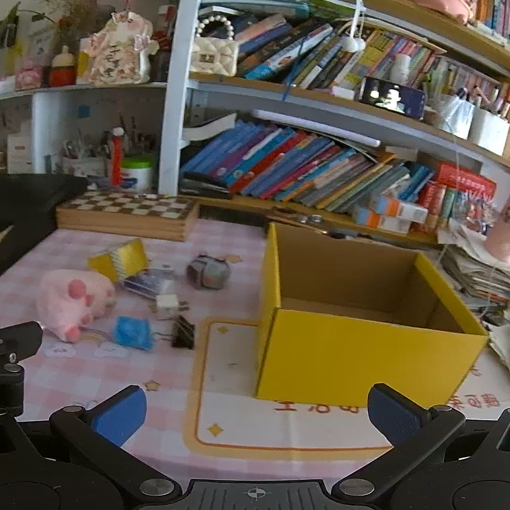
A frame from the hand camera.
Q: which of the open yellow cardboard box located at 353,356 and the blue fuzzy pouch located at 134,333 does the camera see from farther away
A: the blue fuzzy pouch
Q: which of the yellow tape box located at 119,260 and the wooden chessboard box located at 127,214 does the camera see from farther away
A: the wooden chessboard box
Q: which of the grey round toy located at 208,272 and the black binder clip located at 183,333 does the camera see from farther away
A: the grey round toy
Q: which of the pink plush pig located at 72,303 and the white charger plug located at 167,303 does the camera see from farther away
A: the white charger plug
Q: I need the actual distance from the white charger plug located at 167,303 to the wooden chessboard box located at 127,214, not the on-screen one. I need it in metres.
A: 0.28 m
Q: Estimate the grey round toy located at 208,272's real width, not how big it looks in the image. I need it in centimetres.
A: 6 cm
